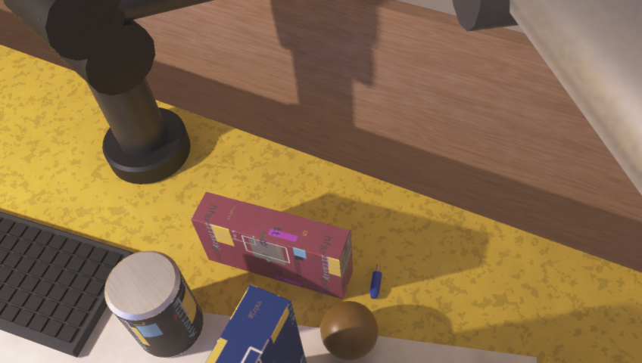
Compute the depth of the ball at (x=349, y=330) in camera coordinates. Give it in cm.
61.9 centimeters
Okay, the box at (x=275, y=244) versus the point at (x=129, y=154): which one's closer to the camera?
the box at (x=275, y=244)
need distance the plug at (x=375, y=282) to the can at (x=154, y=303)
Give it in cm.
24.2 centimeters
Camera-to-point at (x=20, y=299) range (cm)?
70.9 centimeters
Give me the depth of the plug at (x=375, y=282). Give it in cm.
69.9 centimeters
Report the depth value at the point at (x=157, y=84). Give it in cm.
121.0 centimeters
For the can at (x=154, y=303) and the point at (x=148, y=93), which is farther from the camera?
the point at (x=148, y=93)
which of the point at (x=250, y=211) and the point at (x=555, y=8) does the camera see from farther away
the point at (x=250, y=211)
